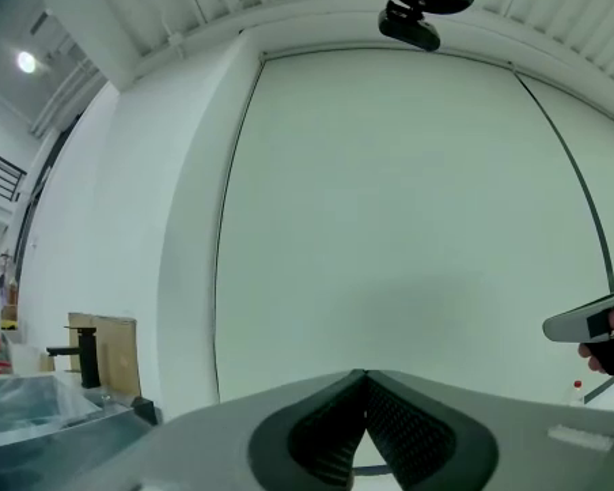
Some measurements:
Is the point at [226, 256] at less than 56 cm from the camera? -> no
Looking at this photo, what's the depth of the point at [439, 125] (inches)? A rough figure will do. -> 29 in
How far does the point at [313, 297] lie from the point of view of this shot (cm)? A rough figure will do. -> 61 cm
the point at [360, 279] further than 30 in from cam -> no
